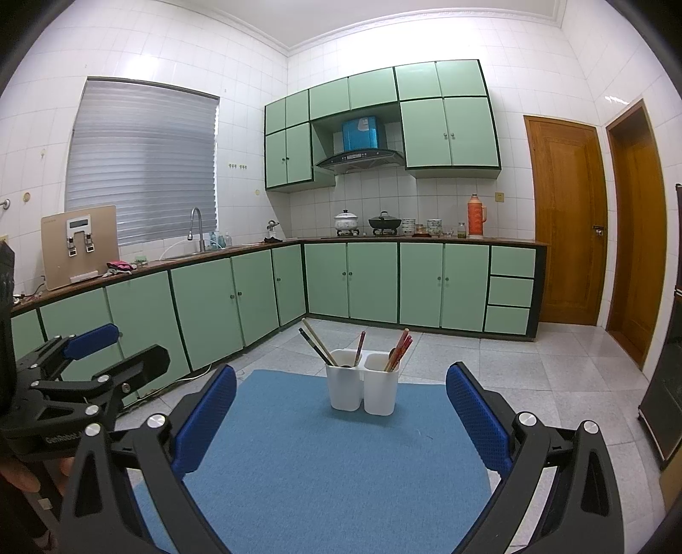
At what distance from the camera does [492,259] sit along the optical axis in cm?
169.2

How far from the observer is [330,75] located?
92.32 inches

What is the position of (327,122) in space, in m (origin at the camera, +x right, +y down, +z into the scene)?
(-0.130, -1.672, 2.222)

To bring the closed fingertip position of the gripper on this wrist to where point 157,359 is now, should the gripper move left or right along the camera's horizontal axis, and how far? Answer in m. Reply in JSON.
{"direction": "left", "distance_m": 0.109}

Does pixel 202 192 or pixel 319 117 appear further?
pixel 319 117

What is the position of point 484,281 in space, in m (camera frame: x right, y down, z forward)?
(1.080, -0.066, 1.758)

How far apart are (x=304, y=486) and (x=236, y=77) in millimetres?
3213

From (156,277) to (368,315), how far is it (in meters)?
1.715

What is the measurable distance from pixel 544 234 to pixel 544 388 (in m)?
1.489

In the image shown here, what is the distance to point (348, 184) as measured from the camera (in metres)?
2.648

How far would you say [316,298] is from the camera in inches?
99.54

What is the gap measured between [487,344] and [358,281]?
1.203 metres

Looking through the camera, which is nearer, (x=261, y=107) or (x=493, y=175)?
(x=493, y=175)

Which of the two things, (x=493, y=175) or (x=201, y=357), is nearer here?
(x=201, y=357)

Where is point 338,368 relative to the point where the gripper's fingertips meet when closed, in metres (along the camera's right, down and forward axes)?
(-0.006, 0.116, 0.363)

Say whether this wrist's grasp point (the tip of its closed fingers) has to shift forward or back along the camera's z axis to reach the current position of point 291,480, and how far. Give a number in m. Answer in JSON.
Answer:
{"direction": "forward", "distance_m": 0.213}

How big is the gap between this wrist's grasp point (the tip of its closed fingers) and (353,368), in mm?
380

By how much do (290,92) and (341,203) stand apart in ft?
5.766

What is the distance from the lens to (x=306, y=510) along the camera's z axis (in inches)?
11.14

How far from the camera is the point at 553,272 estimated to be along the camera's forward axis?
1872 millimetres

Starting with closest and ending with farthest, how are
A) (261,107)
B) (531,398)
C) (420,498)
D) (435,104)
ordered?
(420,498)
(531,398)
(435,104)
(261,107)

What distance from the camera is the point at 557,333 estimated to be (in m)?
1.717

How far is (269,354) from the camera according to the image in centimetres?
185.5

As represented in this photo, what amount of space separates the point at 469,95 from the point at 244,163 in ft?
7.237

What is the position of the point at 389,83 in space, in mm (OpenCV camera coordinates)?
(425, -1816, 1742)

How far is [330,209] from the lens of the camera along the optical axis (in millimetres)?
2824

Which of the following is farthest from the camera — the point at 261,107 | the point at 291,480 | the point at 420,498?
the point at 261,107
